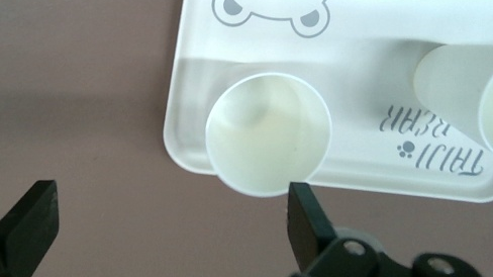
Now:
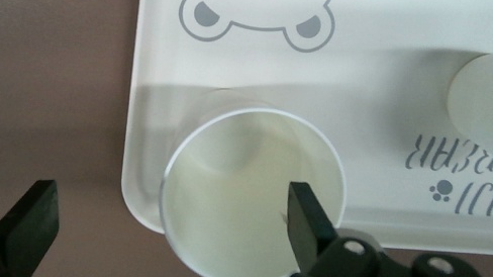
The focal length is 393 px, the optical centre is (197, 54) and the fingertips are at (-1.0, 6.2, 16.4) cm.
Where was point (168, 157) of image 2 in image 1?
[199, 115]
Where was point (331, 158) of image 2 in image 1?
[324, 117]
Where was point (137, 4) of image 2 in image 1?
out of view
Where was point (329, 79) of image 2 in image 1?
[324, 59]
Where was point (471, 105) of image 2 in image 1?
[430, 83]
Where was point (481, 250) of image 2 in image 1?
[434, 195]
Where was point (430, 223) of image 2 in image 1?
[395, 174]
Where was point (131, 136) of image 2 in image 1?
[173, 97]
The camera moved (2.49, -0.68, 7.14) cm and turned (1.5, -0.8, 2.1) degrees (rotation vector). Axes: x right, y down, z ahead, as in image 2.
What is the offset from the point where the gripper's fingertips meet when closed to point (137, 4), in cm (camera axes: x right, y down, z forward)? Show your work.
Match in image 1: out of view, so can't triangulate
Depth by eye ≈ 22.8 cm
Right of the camera = (x − centre x) × depth / focal length = (137 − 197) × 22.8 / 393 = -3.5 cm
Down from the camera = (y − centre y) × depth / focal length = (4 − 54) × 22.8 / 393 = -2.9 cm
Offset = (right, down, depth) − fingertips = (-3.5, -2.9, 22.8) − (-1.0, 6.2, 16.4) = (-2.5, -9.1, 6.4) cm
Would the fingertips close on that exact spot? no
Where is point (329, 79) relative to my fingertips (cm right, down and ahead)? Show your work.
Match in image 1: (324, 59)
Lens distortion: small
Without the rotation = (324, 59) rotated by (-1.5, 0.8, -2.1) degrees = (330, 65)
Parallax in y = 65 − 79 = -14 px
Pixels from centre = 65 − 54 = 11 px
Depth = (focal length × move down − pixels from centre × move ahead) / parallax = (393 × (-0.68) − 11 × 7.14) / (-14) = (-267.24 − 78.54) / (-14) = -345.78 / (-14) = 24.7 cm
Right of the camera = (x − centre x) × depth / focal length = (329 − 197) × 24.7 / 393 = 8.3 cm
Down from the camera = (y − centre y) × depth / focal length = (79 − 54) × 24.7 / 393 = 1.6 cm
Offset = (right, down, depth) − fingertips = (8.3, 1.6, 24.7) − (-1.0, 6.2, 16.4) = (9.3, -4.6, 8.3) cm
Would the fingertips close on that exact spot? no
